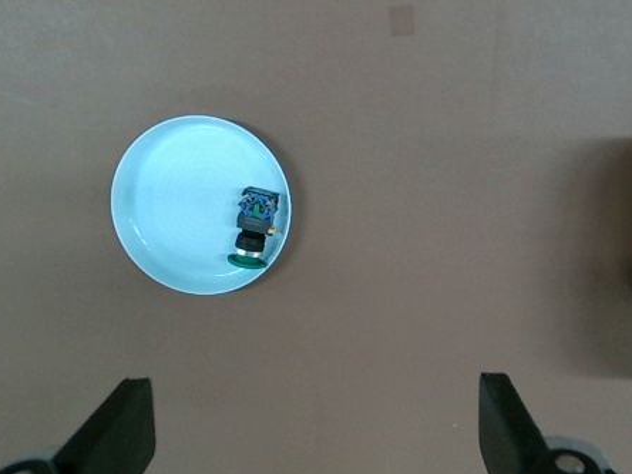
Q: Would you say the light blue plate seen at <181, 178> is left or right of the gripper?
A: Relative to my fingers, the light blue plate seen at <181, 178> is on my left.
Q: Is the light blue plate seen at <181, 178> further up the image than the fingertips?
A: Yes.
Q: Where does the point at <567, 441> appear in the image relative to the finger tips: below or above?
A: The point at <567, 441> appears below the finger tips in the image.
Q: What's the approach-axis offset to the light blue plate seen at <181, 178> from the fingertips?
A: The forward distance from the fingertips along the gripper's axis to the light blue plate seen at <181, 178> is 407 mm.
